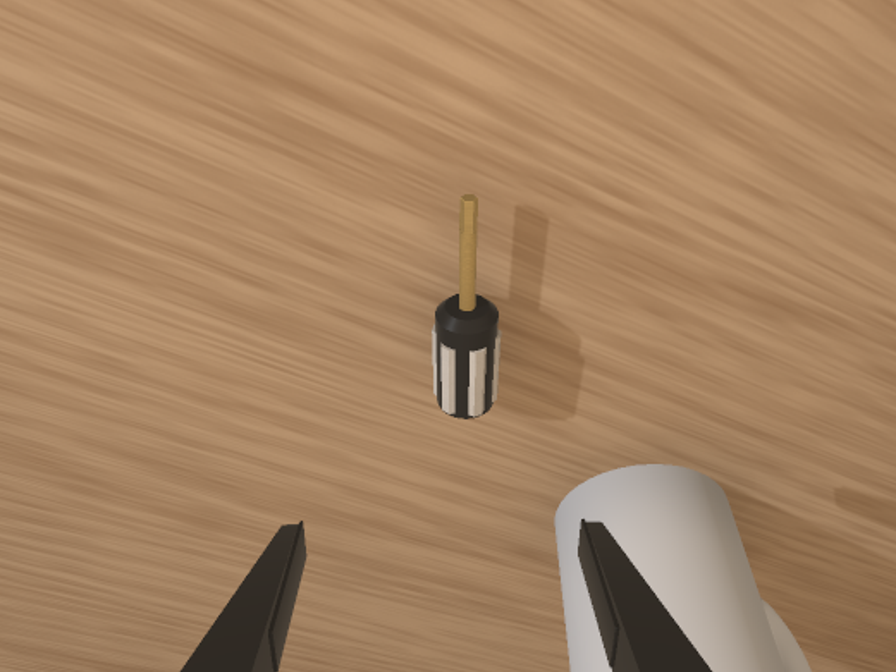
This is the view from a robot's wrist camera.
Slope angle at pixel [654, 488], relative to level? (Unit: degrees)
90
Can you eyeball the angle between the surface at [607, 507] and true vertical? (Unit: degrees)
0
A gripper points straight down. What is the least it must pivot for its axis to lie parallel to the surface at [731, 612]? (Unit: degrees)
0
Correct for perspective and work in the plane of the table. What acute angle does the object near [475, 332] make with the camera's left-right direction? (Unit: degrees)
90
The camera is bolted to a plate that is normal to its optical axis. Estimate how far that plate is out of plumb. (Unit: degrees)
50
